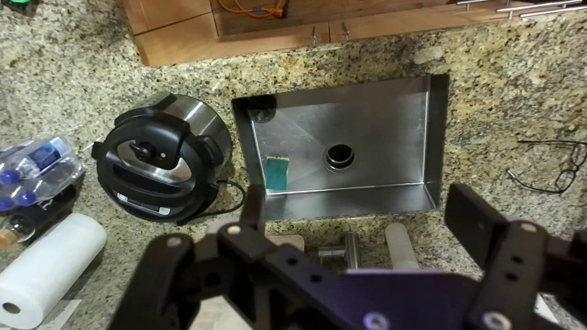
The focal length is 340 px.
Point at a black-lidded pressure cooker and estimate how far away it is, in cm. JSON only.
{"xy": [156, 160], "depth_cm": 62.8}
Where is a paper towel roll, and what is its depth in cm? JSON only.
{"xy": [50, 270], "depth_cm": 86.3}
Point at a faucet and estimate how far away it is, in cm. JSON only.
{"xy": [352, 250], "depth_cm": 92.2}
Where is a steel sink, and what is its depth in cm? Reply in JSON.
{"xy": [380, 114], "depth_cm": 98.5}
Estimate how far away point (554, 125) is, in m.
0.81
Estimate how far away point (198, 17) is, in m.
1.27
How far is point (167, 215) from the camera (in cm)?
69.9
